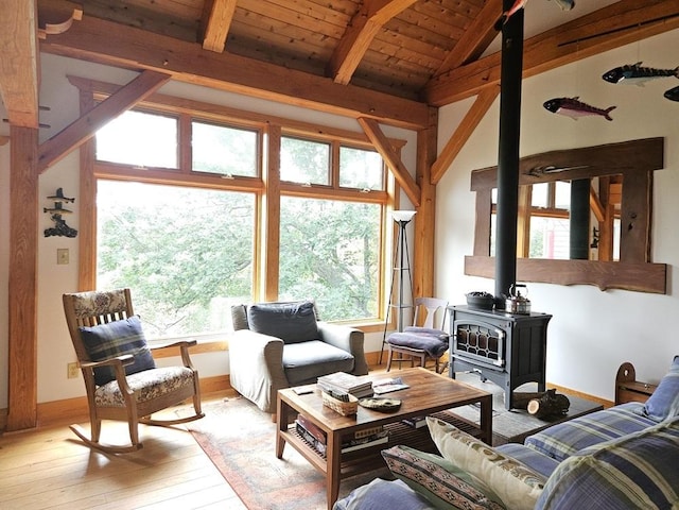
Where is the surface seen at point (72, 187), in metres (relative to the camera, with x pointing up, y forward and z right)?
(0.53, 3.43, -2.09)

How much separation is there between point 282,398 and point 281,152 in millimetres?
2647

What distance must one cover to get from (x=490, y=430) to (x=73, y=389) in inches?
122

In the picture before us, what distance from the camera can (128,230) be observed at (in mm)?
3740

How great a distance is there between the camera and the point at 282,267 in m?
4.49

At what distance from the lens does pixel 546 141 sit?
13.8 feet

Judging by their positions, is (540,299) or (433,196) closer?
(540,299)

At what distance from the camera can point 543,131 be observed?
13.8 feet

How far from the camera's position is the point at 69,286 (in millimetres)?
3441

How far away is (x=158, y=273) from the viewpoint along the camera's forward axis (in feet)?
12.7

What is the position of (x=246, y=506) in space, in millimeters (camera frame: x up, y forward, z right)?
(-1289, 2248, -477)

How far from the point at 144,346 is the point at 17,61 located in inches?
78.4

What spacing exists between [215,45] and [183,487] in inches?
133

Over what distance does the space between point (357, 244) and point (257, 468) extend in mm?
2903

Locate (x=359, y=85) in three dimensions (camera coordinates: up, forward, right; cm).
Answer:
(185, 479, 21)

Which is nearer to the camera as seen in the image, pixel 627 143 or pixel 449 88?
pixel 627 143

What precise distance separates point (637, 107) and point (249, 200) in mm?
3466

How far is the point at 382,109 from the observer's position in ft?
16.0

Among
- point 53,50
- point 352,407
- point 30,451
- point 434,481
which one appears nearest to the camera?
point 434,481

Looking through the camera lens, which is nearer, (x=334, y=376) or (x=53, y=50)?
(x=334, y=376)

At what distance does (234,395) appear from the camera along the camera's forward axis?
12.8 feet

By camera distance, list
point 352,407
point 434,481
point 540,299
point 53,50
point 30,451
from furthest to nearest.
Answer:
point 540,299 > point 53,50 > point 30,451 > point 352,407 > point 434,481

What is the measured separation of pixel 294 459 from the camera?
9.03 feet
